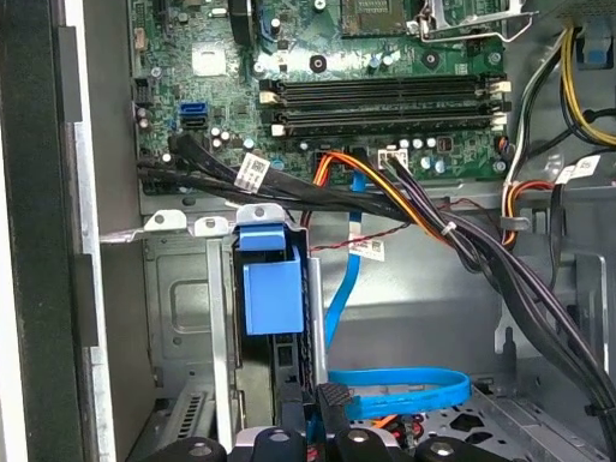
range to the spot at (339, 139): 12.2 in
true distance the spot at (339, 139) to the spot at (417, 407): 7.1 in
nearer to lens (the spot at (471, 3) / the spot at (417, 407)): the spot at (417, 407)
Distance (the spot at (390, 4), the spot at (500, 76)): 3.4 in
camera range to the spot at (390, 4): 12.3 in
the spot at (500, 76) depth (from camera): 12.3 in
